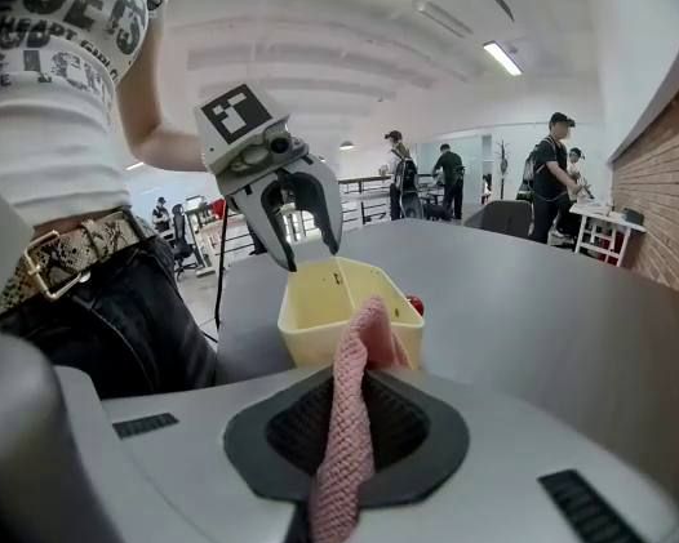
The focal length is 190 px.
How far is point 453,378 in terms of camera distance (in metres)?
0.17

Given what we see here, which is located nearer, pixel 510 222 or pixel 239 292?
pixel 239 292

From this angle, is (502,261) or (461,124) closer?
(502,261)

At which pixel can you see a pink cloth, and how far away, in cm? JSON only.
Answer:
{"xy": [347, 434], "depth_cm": 7.4}

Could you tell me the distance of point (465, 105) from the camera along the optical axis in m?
3.15

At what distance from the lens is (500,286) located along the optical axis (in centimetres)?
28.2

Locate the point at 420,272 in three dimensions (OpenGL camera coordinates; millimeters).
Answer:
(167, -3, -382)

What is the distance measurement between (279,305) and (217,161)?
0.26 metres

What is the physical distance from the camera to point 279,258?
17.9cm

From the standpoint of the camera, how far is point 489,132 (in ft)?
10.06

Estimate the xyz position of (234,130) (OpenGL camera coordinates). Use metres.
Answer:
(-0.099, 0.128, -0.144)

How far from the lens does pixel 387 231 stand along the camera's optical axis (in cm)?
72.4

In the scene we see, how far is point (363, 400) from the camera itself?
0.277 feet

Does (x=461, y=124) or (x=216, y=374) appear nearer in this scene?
(x=216, y=374)

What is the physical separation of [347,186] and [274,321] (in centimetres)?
389.9

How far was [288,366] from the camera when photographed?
0.22 m

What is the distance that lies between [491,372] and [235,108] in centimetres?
36.7

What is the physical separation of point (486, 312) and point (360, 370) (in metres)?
0.25
